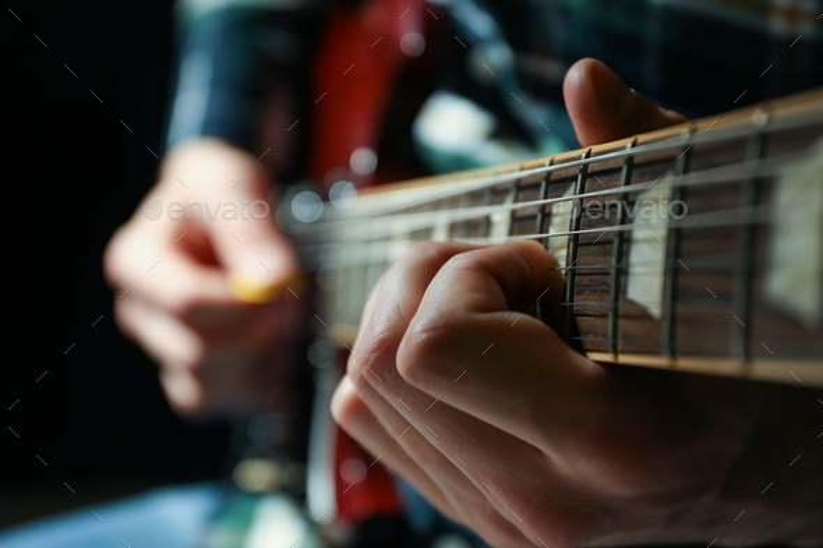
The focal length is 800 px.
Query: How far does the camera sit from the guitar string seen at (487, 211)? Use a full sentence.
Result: Seen from the camera, the guitar string seen at (487, 211) lies at a depth of 9.4 inches.
